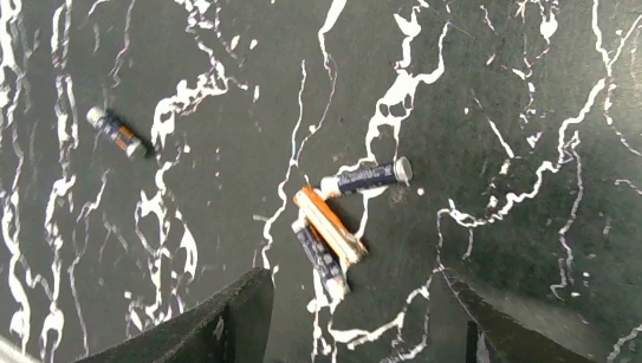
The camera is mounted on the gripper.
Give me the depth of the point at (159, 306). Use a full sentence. In this image, the depth of the point at (159, 306) is roughly 12.5 in.
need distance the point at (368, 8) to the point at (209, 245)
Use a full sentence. A straight line from the point at (368, 8) to the point at (209, 245) would be 6.0 in long.
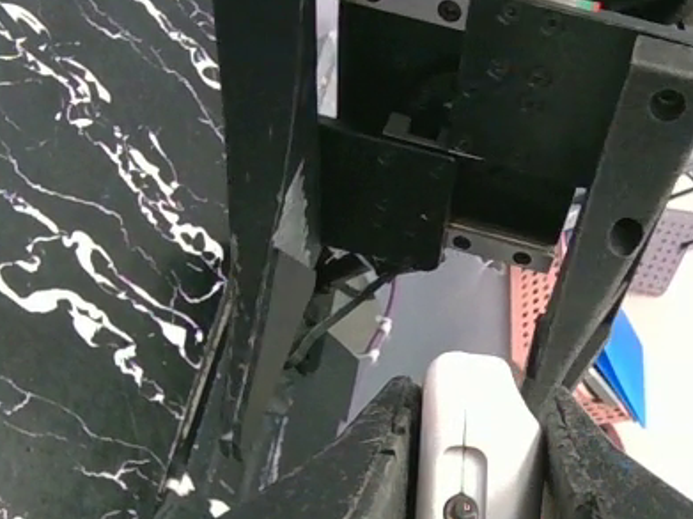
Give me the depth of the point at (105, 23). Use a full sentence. In this image, the depth of the point at (105, 23) is roughly 22.6 in.
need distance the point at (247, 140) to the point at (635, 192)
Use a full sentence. A straight line from the point at (247, 140) to the point at (635, 192) would be 3.7 in long.
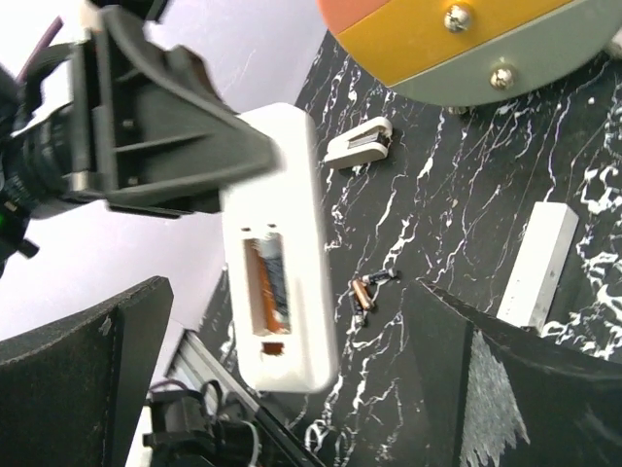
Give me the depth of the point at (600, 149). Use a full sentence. In this image, the depth of the point at (600, 149) is roughly 13.7 in.
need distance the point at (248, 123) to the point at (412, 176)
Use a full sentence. A straight line from the point at (248, 123) to the point at (412, 176) would be 13.4 in long.
